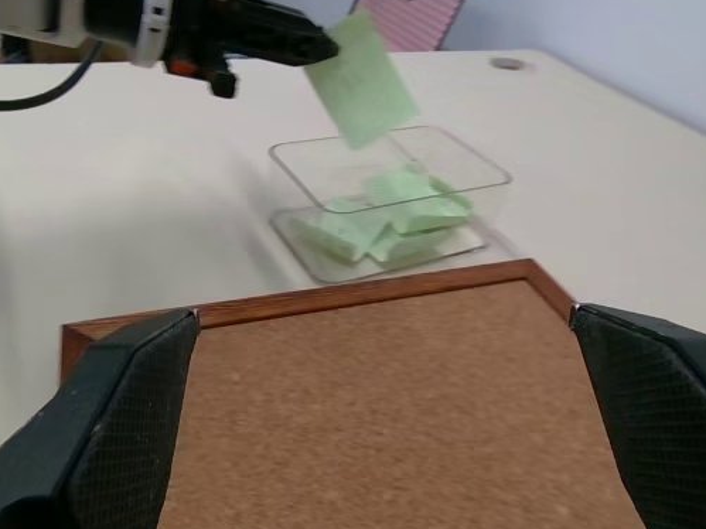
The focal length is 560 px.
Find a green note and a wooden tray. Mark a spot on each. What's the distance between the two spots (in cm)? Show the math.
Green note: pixel (358, 84), depth ≈ 34.2 cm
Wooden tray: pixel (392, 450), depth ≈ 24.6 cm
Offset in the image plane ≈ 19.6 cm
Depth offset = 34.2 − 24.6 = 9.6 cm
Straight-line distance = √(offset in the image plane² + depth offset²) = √(19.6² + 9.6²) = 21.8 cm
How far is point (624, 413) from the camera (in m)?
0.084
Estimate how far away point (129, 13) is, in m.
0.264
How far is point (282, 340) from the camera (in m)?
0.294
